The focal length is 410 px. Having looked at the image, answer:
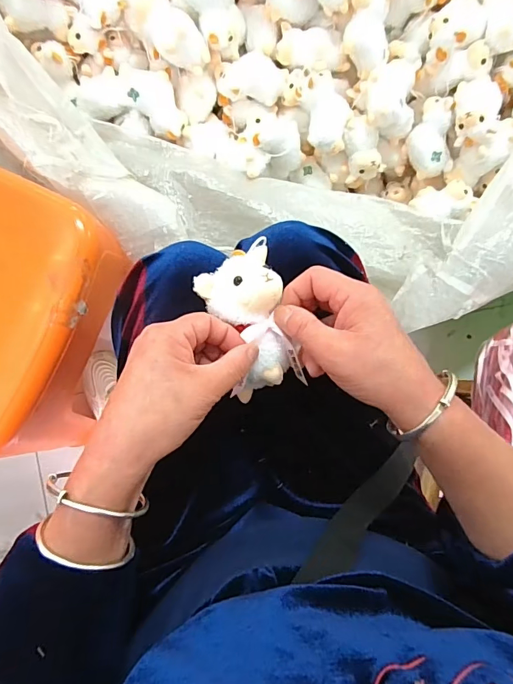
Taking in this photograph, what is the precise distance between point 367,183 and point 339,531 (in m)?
0.671

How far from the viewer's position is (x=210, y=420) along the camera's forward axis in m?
0.405

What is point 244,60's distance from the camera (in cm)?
70.3

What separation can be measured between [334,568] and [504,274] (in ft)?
1.644

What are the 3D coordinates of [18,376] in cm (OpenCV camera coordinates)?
(-26.4, 3.9, 45.9)

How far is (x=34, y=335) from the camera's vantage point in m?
0.466

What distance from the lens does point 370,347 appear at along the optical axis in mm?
280

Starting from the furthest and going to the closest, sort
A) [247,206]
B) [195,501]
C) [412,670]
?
[247,206] → [195,501] → [412,670]

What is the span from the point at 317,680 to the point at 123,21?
88.3 centimetres

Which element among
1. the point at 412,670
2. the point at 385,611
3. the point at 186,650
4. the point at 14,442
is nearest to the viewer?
the point at 412,670

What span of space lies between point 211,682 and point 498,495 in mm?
219

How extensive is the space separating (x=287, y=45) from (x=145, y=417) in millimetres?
722

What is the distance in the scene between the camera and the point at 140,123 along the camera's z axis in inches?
27.26

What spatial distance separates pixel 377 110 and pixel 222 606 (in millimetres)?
720

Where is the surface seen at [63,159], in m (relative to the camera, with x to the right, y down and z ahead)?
(-0.247, -0.234, 0.531)

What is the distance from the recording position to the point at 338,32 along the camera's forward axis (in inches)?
27.79

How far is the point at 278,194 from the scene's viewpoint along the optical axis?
0.670 m

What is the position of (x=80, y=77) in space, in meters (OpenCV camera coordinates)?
(-0.302, -0.454, 0.710)

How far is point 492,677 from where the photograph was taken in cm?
21.8

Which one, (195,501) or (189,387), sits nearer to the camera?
(189,387)

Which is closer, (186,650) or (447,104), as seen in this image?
(186,650)

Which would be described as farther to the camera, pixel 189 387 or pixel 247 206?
pixel 247 206

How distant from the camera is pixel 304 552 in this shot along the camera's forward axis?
333mm
